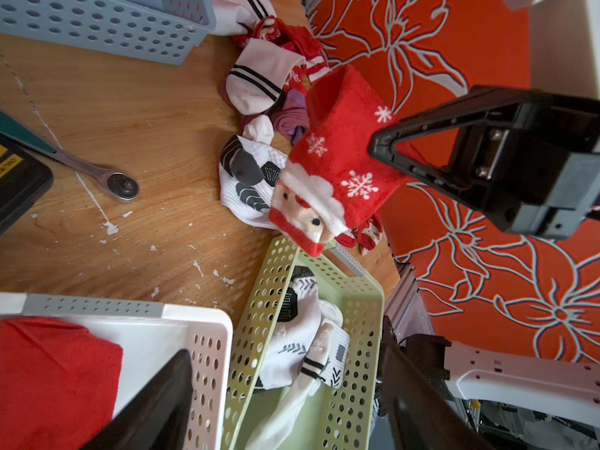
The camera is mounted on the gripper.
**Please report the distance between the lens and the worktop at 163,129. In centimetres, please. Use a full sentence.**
The worktop at 163,129 has a depth from the camera of 30.2 centimetres.

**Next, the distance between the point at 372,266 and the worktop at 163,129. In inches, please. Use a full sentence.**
Between the point at 372,266 and the worktop at 163,129, the distance is 19.2 inches.

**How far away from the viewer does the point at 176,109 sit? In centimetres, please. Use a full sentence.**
Along the camera's viewing axis, the point at 176,109 is 31.9 centimetres out.

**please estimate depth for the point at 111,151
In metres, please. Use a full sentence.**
The point at 111,151 is at a depth of 0.257 metres.

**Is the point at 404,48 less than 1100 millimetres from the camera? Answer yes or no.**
Yes

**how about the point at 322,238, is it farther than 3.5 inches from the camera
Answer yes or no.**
Yes

